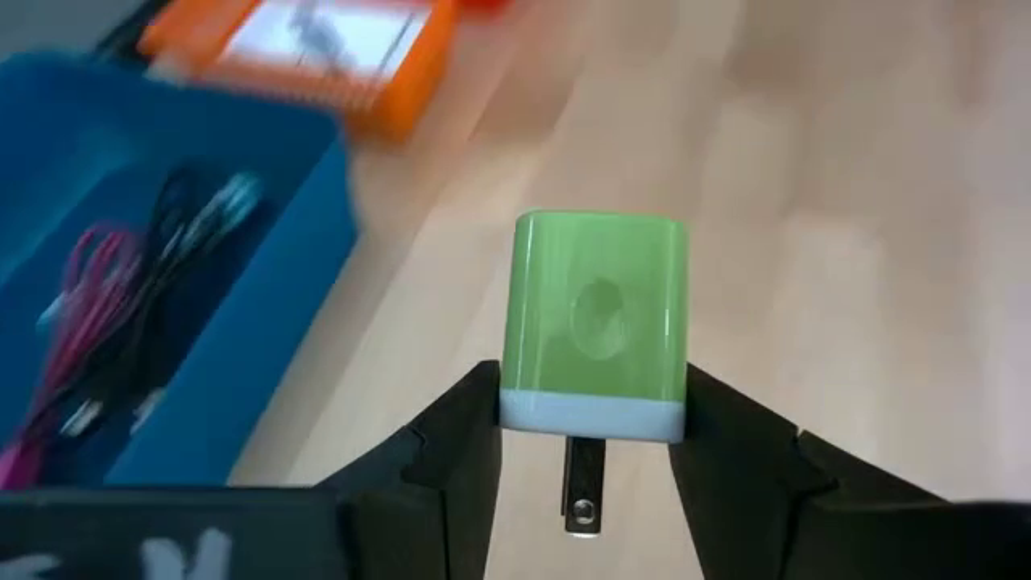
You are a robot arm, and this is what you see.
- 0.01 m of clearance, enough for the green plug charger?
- nope
